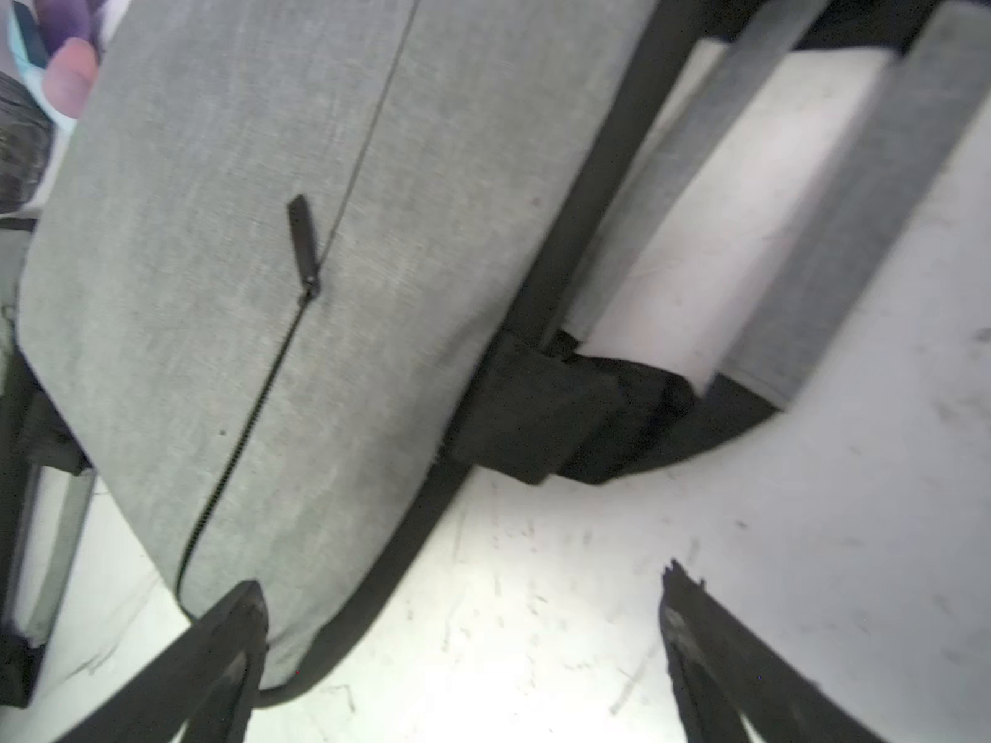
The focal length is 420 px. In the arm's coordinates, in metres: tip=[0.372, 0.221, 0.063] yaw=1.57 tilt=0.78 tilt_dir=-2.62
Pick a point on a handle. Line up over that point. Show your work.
Handle: pixel (571, 412)
Where the gripper would land: (523, 559)
Error right in the picture ≈ 0.023 m
Error up in the picture ≈ 0.041 m
Picture right, in the arm's axes = (cos(yaw), sin(yaw)) = (cos(1.57), sin(1.57)) = (0.001, 1.000)
Picture up, in the arm's axes = (-sin(yaw), cos(yaw)) = (-1.000, 0.001)
Move = error right · picture right + error up · picture up = 0.023 · (0.001, 1.000) + 0.041 · (-1.000, 0.001) = (-0.041, 0.023) m
Target = tip + move = (0.372, 0.221) + (-0.041, 0.023) = (0.331, 0.244) m
Length of the move = √((-0.041)² + 0.023²) = 0.047 m
Already lined up (within 0.02 m)? 0.047 ≥ 0.02, so no
